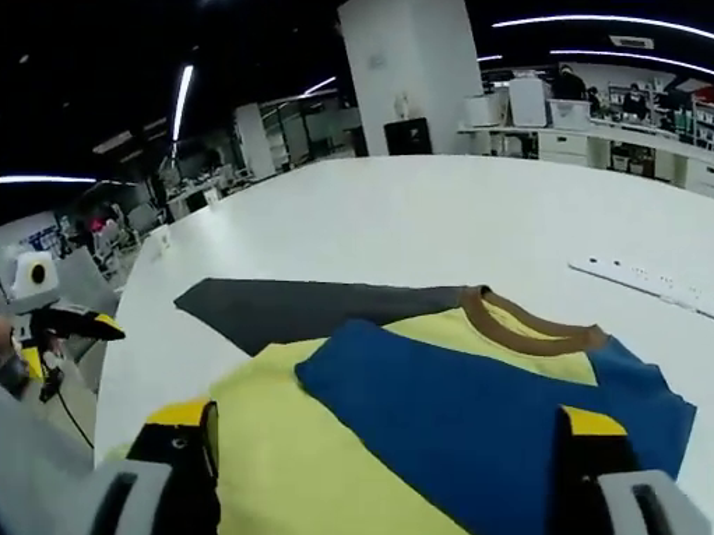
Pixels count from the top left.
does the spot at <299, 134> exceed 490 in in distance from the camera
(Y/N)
N

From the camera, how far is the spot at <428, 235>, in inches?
17.1 in or so.

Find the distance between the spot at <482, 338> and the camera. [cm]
Estimated at 21.3 cm.

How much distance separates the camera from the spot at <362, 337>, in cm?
Depth: 25.6 cm.

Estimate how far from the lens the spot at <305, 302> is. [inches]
That's 13.6 in.

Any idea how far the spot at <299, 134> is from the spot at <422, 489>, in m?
About 5.967 m, straight-line.

